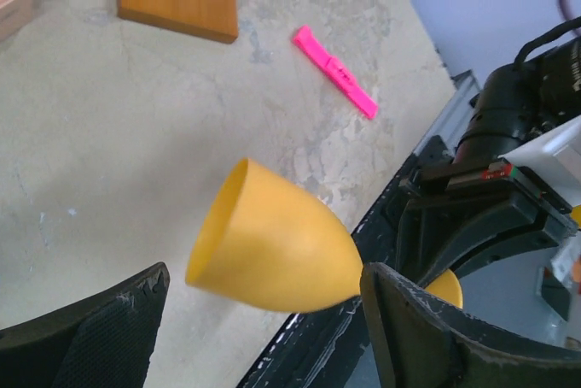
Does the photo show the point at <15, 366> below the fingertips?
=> Yes.
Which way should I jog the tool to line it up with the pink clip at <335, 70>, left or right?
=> right
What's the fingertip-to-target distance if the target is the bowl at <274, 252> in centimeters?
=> 4.2
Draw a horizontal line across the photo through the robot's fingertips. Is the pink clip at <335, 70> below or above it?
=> Above.
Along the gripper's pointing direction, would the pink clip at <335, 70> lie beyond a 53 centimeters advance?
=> No.
